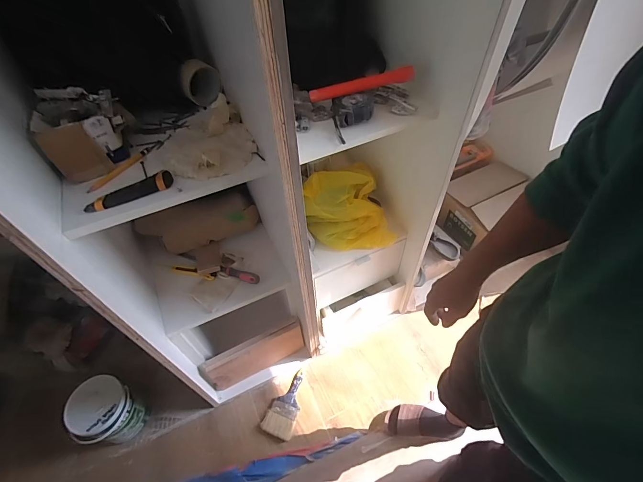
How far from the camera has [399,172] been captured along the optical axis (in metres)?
1.022

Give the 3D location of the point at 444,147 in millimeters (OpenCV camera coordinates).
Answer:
(342, -261, 940)

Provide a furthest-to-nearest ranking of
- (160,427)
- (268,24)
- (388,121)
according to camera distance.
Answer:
(160,427) > (388,121) > (268,24)

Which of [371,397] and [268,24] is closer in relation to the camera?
[268,24]

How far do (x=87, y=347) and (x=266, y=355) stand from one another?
674 millimetres

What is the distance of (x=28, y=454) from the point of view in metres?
1.102

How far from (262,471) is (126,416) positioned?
459 mm

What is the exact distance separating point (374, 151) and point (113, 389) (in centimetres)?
109.1

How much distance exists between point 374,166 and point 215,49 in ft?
1.698

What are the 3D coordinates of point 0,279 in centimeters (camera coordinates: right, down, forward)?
(-113.6, 13.4, 119.8)

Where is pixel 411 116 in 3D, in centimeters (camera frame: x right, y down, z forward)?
(19.5, -27.0, 73.7)

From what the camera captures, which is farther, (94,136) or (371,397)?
(371,397)

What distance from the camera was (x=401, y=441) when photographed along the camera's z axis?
1.071 metres

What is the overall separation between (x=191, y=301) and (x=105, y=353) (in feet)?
1.937

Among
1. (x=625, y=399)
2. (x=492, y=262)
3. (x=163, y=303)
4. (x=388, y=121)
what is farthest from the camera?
(x=163, y=303)

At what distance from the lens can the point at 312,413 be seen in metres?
1.178

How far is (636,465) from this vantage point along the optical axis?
0.851 feet

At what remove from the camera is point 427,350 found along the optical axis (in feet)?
4.287

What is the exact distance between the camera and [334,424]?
3.818ft

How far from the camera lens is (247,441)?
113.6cm

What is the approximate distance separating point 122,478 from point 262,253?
847 mm

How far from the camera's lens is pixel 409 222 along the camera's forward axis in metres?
1.126

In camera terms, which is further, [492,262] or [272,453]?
[272,453]
